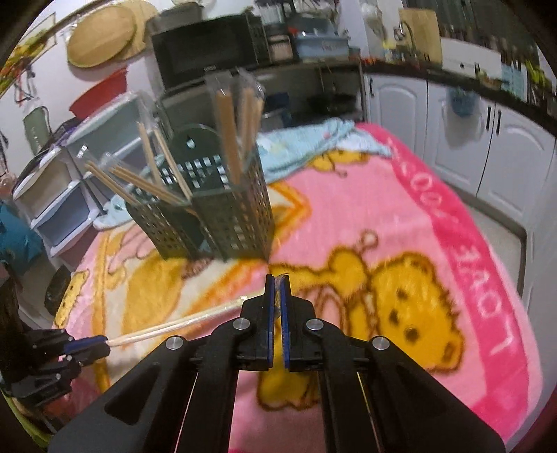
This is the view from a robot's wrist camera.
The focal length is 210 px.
dist the point at (281,223) to the green holder at (208,208) - 120 mm
nearer the camera, the point at (415,350) or the point at (436,307) - The point at (415,350)
the point at (390,280) depth from viewpoint - 206 mm
which nearer the point at (281,223) vs the green holder at (208,208) - The green holder at (208,208)
3D dist the point at (180,197) to the point at (216,101) - 130 mm
farther item, the point at (149,106) vs the point at (216,101) - The point at (149,106)
camera depth of the point at (180,197) - 233 mm
